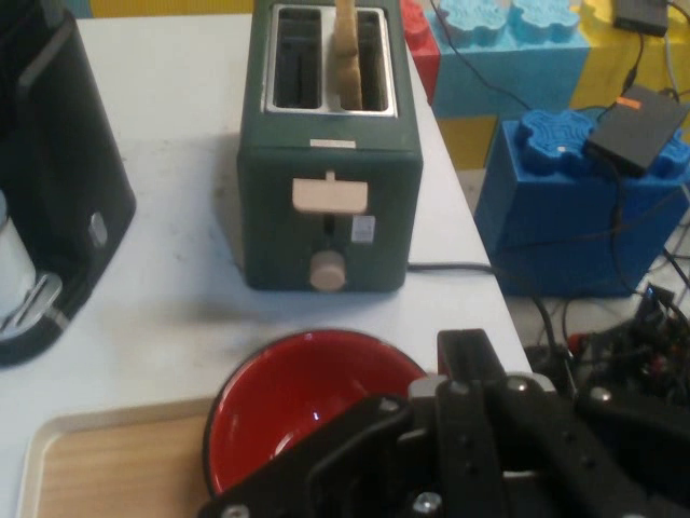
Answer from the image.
the depth at point 490,130? Reply in plain English.
From the viewpoint of this photo, point 490,130 is 1409 mm away.
Roughly how far is point 569,314 from point 268,442 in the actual scene? Reply in plain English.
The Euclidean distance from point 569,314 to point 268,442 measures 932 mm.
Depth to point 625,19, please. Reply in plain English.
Judging by eye, point 625,19 is 1249 mm from the camera.
Need the camera-distance difference: point 569,314 minus point 380,174. Reply in plain English.
From the camera, point 569,314 is more distant than point 380,174 by 795 mm.
Point 166,254 further away than point 268,442? Write 1 for yes and 0 for no.
1
How far are point 166,254 and point 33,427 from each other? Reply in plain English.
The 3D distance between point 166,254 and point 33,427 comes to 182 mm.
